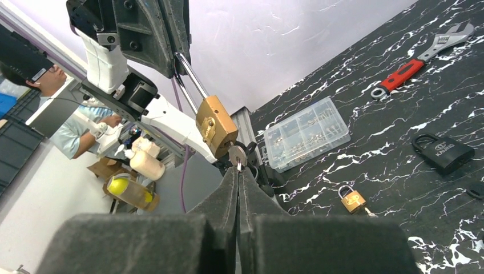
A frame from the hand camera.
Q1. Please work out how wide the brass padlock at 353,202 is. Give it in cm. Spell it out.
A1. four centimetres

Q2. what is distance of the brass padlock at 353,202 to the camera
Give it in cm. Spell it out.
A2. forty-seven centimetres

